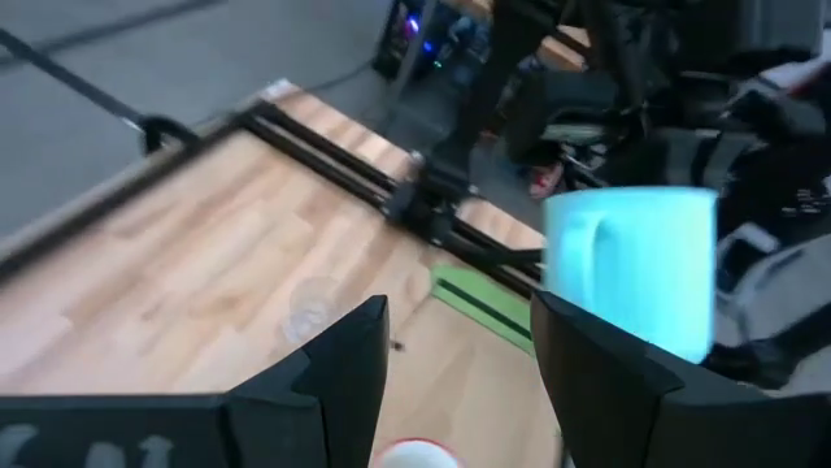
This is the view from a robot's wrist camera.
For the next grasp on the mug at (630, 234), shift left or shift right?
right

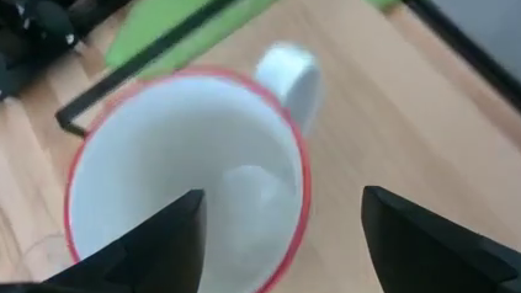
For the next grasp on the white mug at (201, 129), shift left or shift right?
left

